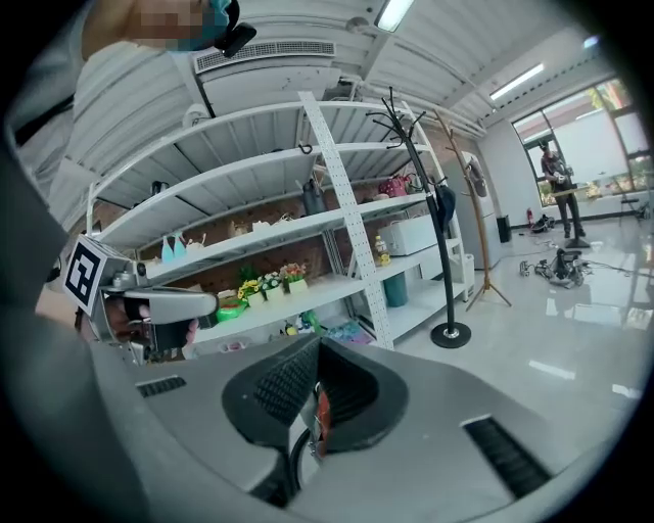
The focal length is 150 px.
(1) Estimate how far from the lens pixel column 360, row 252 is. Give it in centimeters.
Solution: The camera is 85.6 cm from pixel column 360, row 252.
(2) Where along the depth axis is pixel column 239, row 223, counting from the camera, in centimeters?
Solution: I'd estimate 129.4 cm.
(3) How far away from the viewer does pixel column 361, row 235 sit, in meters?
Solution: It's roughly 0.858 m from the lens.
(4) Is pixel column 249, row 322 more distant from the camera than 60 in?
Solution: No.
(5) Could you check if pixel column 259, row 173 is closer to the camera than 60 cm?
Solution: No.
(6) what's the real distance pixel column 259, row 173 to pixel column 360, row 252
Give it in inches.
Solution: About 31.5 in.
